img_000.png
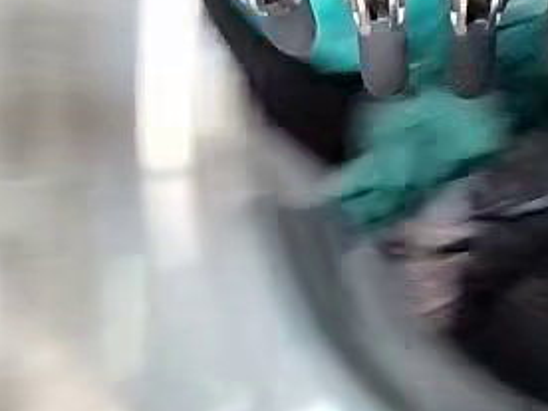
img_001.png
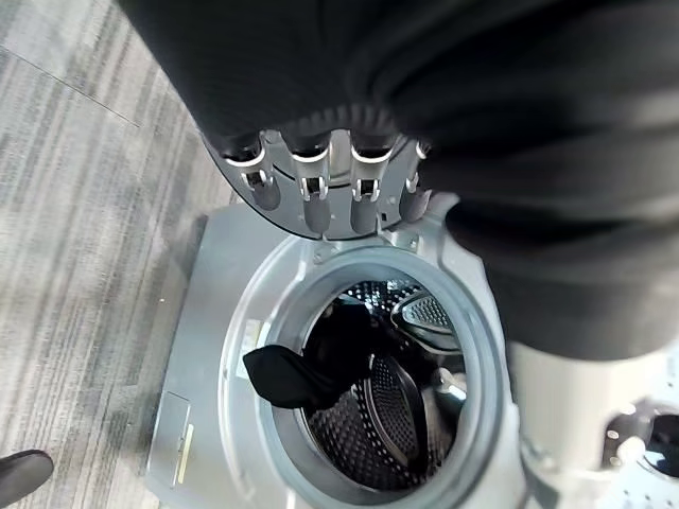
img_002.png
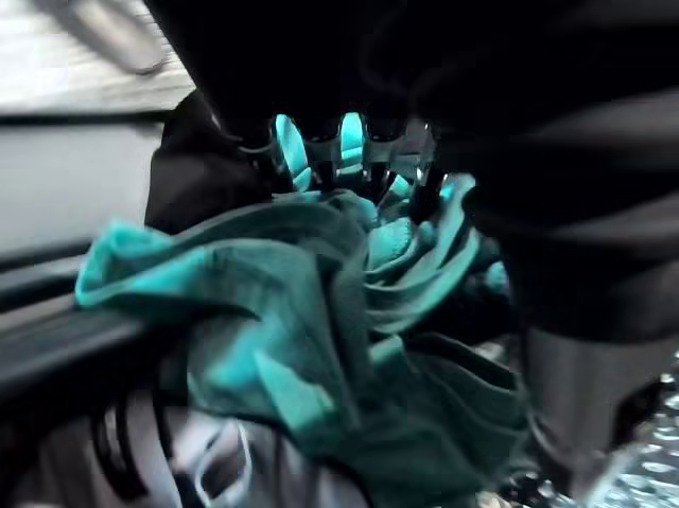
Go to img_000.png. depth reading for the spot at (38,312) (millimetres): 546
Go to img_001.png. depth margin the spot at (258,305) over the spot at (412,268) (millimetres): 115
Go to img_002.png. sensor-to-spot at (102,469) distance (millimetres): 86
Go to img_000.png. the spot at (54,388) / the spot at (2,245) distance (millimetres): 127
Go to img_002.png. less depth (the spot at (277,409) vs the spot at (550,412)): spot at (550,412)
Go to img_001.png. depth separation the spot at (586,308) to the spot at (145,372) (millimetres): 526
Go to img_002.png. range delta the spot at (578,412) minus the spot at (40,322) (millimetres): -36
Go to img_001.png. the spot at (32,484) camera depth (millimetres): 447
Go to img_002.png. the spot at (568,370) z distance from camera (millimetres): 62
